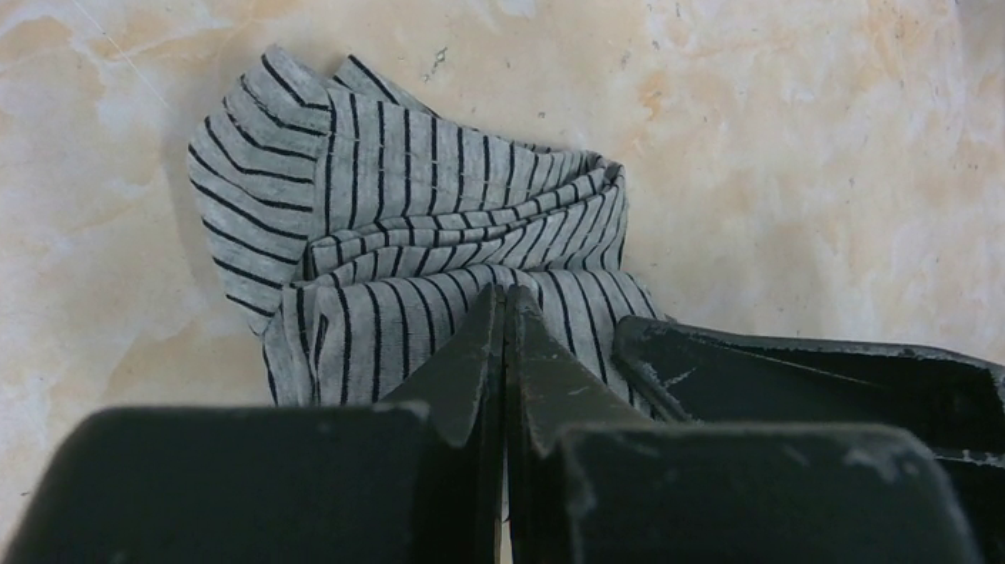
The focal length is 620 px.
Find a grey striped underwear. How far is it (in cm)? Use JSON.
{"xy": [379, 208], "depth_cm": 15.1}
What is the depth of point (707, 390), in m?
0.14
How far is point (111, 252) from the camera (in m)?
0.13
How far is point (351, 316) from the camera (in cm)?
13.7
